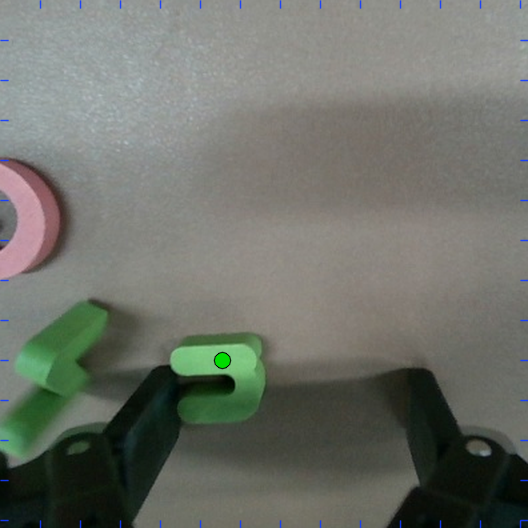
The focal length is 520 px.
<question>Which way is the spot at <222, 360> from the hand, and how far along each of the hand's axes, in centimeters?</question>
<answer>1.7 cm left, 2.5 cm up, 2.4 cm back</answer>
